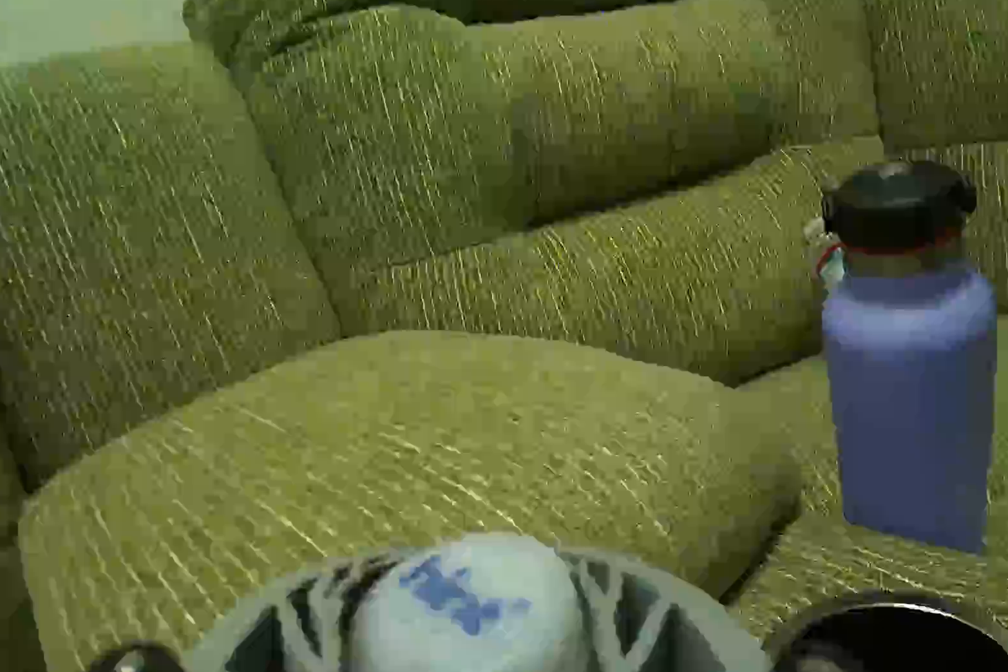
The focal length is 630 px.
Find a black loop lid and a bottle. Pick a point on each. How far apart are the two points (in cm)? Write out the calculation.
Black loop lid: at (902, 205), depth: about 21.6 cm
Bottle: at (908, 312), depth: about 23.1 cm
Difference in the image plane: about 4.0 cm
Depth difference = 23.1 - 21.6 = 1.5 cm
Total distance = sqrt(difference in the image plane^2 + depth difference^2) = sqrt(4.0^2 + 1.5^2) = 4.3 cm
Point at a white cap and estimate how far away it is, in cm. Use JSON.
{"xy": [467, 636], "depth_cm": 9.3}
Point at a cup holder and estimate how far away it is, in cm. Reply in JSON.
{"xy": [942, 663], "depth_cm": 22.2}
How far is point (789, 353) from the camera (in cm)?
62.1
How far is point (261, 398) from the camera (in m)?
0.375
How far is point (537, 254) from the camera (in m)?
0.585
